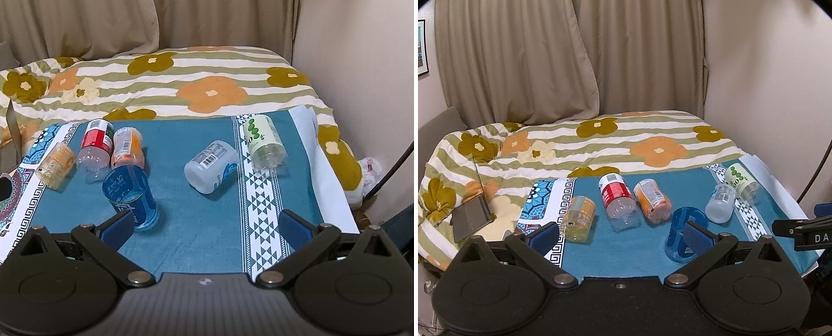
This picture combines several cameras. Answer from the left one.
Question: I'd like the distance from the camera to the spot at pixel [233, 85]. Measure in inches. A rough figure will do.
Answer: About 36 inches

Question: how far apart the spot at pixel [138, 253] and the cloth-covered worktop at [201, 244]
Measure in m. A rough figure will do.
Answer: About 0.09 meters

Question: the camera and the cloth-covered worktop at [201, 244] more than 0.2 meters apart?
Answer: Yes

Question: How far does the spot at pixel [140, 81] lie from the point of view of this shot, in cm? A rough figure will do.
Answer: About 98 centimeters

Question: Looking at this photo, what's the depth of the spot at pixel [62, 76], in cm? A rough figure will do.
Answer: About 110 centimeters

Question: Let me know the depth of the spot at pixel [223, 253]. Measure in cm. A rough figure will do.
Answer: About 30 centimeters

